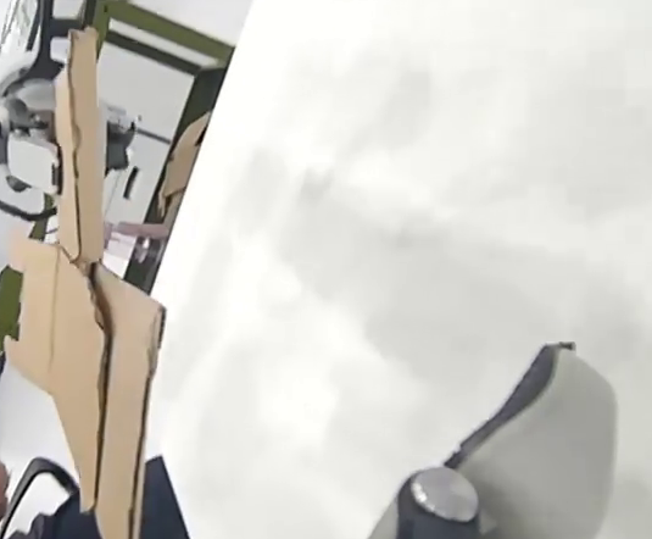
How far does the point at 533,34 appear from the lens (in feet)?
1.05

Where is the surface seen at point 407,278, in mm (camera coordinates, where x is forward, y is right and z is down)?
(353, 42, 5)

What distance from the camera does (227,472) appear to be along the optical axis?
46.6 centimetres

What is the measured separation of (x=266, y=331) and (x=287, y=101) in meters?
0.21

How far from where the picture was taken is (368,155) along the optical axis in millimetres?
418

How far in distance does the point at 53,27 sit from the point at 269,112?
0.26m

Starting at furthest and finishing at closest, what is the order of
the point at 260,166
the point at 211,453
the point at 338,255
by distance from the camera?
the point at 260,166
the point at 211,453
the point at 338,255

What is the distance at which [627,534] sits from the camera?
0.22 metres

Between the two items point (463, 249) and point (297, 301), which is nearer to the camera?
point (463, 249)

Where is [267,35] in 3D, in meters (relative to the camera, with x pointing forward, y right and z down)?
(0.627, -0.063, -0.243)

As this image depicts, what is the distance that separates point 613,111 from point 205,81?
1121 mm

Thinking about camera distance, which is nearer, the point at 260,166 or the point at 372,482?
the point at 372,482

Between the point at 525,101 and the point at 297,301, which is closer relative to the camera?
the point at 525,101

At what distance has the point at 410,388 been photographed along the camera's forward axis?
1.074 feet

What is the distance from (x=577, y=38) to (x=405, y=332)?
15.6 cm

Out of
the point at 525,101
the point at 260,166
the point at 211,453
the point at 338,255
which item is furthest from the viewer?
the point at 260,166

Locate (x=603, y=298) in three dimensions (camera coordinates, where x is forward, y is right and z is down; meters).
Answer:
(0.255, 0.101, 0.011)

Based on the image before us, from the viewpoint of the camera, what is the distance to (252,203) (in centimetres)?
55.7

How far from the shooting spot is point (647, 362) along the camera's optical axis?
234mm

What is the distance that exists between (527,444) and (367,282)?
0.974ft

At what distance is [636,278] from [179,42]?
3.239 feet

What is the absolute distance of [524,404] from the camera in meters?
0.09

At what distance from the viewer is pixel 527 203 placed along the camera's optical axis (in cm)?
29.9
